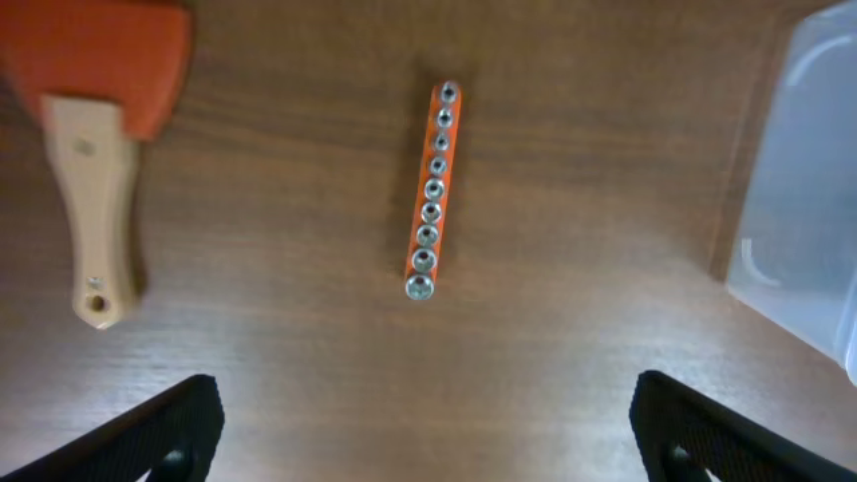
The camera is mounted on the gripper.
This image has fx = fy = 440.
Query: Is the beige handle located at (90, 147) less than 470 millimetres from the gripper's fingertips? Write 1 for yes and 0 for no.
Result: 1
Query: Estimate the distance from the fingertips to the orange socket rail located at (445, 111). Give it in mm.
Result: 165
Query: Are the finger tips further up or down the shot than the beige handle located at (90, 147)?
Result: down
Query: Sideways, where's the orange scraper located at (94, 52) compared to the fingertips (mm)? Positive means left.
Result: +172
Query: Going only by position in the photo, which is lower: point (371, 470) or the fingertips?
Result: point (371, 470)
